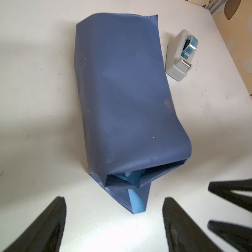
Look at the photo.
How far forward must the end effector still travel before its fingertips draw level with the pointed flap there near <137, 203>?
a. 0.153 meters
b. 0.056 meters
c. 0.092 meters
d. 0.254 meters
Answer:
c
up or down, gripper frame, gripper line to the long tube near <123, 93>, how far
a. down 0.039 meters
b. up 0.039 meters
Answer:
b
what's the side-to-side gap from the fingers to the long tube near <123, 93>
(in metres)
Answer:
right 0.014 meters
